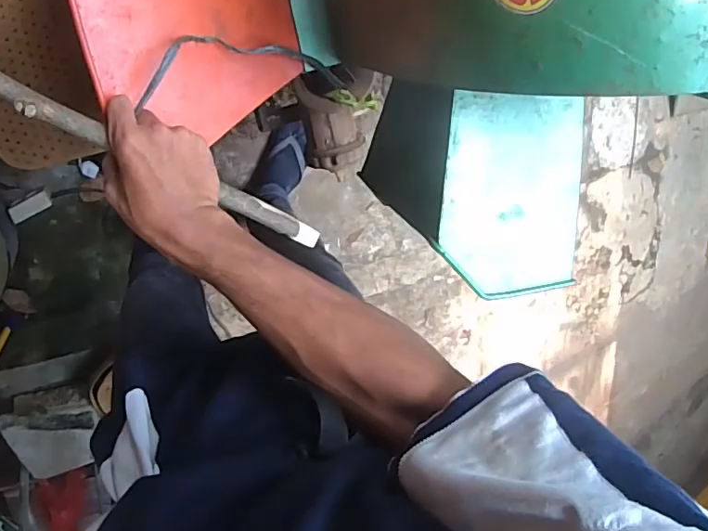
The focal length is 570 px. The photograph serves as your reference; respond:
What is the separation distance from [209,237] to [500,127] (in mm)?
278

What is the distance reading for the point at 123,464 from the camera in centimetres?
46.2

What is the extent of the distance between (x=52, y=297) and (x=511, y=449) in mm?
1286

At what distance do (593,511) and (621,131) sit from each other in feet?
6.37

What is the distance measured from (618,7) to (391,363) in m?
0.28

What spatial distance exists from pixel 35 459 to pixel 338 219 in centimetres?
98.4

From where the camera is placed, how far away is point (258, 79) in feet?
1.74

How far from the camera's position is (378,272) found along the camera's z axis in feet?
5.46

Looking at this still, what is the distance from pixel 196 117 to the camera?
0.51 m

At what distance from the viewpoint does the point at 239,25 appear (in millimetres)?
501

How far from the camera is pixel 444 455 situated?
33.3 cm

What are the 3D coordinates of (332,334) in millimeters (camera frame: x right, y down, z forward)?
(-16, 50, 417)

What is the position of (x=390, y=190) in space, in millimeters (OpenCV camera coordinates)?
(39, -82, 617)

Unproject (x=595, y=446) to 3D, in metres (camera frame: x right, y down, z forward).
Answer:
(0.139, 0.105, 0.296)

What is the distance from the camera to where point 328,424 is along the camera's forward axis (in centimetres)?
39.9

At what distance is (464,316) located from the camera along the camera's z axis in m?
1.92

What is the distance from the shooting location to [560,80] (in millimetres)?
328
